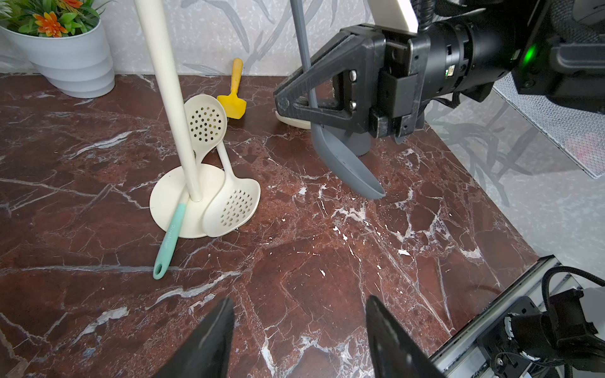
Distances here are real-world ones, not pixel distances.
[request] How far is it from the spot at (203, 199) over to the spot at (492, 150)? Round it.
[reply] Roughly 82 cm.
[request] Tell me the distance from the camera to the spot at (503, 186). Round it.
[reply] The camera is 64 cm from the spot at (503, 186).
[request] Give me the direct distance from the spot at (118, 128) to the spot at (242, 301). Round it.
[reply] That's roughly 38 cm.
[request] What depth would a depth sensor at the camera report for the spot at (203, 199)? Round it.
[reply] Close to 38 cm.
[request] depth of the spot at (118, 128)
Round it.
[reply] I'd say 40 cm.
[request] What's the range from the camera to the spot at (492, 150)? Round it.
[reply] It's 65 cm away.
[request] How far apart, point to point, are the spot at (503, 186) and the spot at (49, 273)? Round it.
[reply] Somewhere around 101 cm.
[request] Depth estimate for the spot at (282, 244), please. Round it.
[reply] Around 38 cm.
